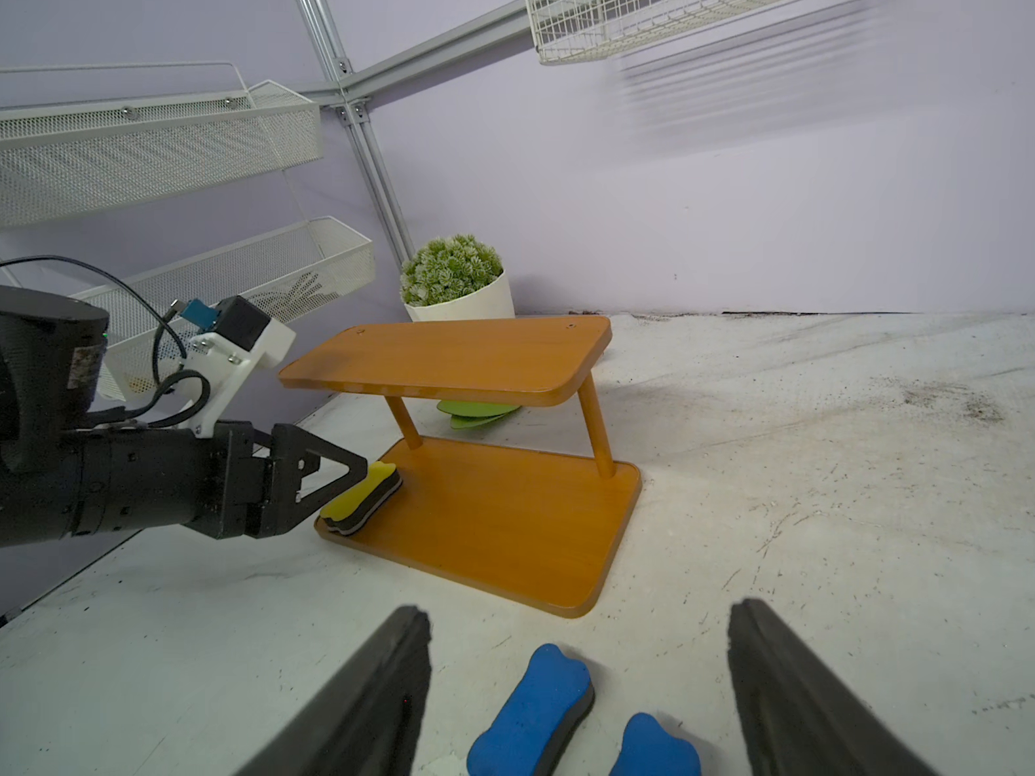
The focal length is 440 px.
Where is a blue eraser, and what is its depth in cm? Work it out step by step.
Location: (523, 741)
Edges: (504, 704), (564, 744)
Apparent size = sqrt((564 - 504)^2 + (744 - 704)^2) = 72 px
Physical size ≈ 3.6 cm
Depth = focal length * physical size / apparent size = 440 * 3.6 / 72 = 22.0 cm
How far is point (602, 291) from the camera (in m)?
0.69
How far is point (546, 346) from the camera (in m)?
0.31
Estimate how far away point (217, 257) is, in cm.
60.3
